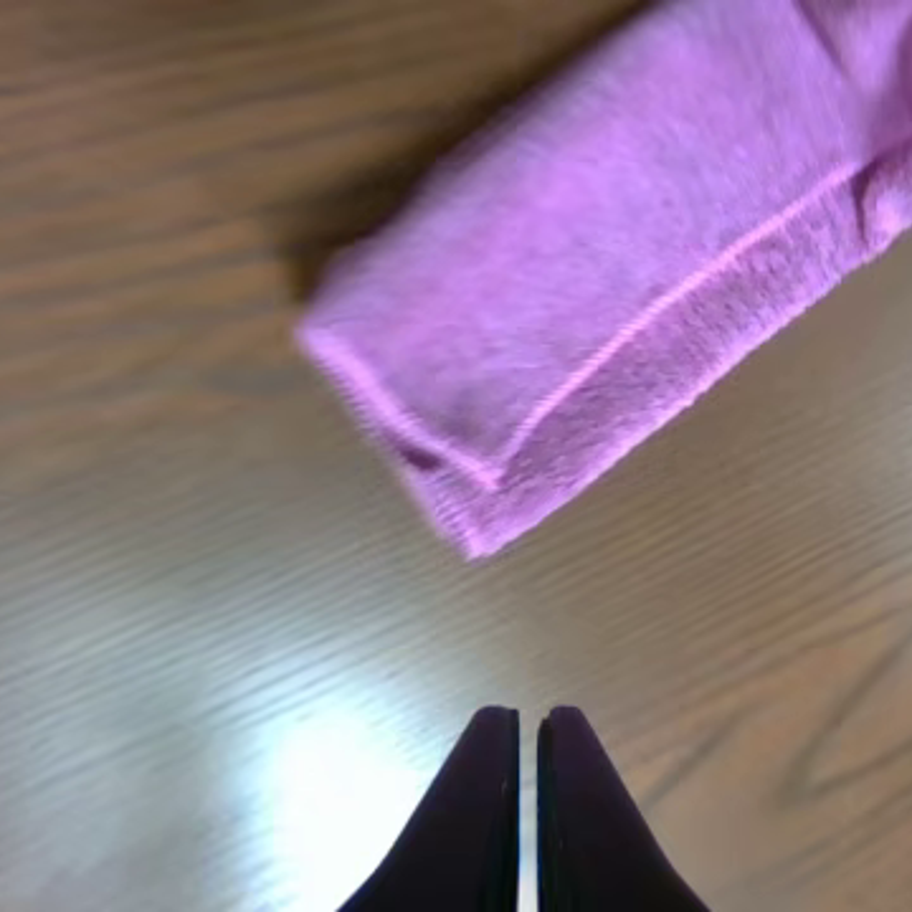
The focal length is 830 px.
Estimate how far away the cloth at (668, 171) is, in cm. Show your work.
True size ≈ 10.6 cm
Opposite edges: (588, 54), (777, 330)
Apparent size = √((777 - 588)² + (330 - 54)²) = 335 px
Distance = focal length × true size / apparent size = 830 × 10.6 / 335 = 26.3 cm
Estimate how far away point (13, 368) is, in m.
0.206
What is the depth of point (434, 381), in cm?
23.3
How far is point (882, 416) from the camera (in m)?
0.310
